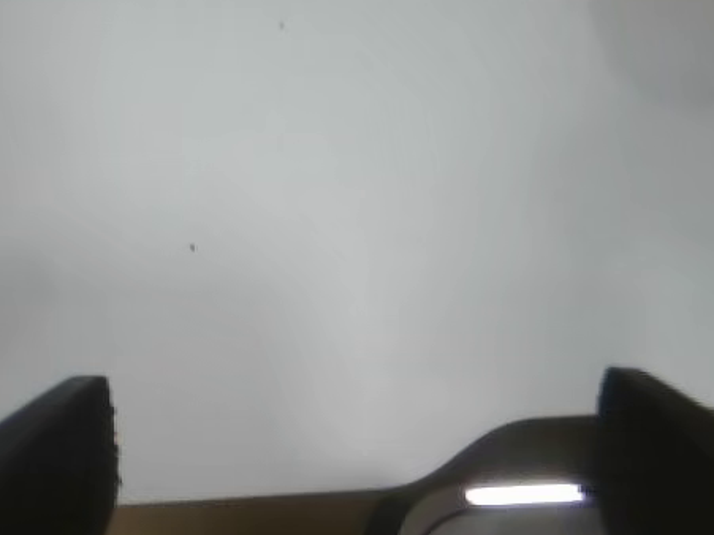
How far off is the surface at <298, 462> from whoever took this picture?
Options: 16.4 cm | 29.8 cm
29.8 cm
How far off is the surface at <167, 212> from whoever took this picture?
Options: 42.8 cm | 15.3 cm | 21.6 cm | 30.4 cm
30.4 cm
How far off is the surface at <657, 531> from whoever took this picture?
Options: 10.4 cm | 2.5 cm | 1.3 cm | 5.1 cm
10.4 cm
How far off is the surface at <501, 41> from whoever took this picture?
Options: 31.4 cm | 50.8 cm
31.4 cm
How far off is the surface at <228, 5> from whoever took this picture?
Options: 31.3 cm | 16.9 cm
31.3 cm
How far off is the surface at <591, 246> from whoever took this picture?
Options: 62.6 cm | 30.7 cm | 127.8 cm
30.7 cm
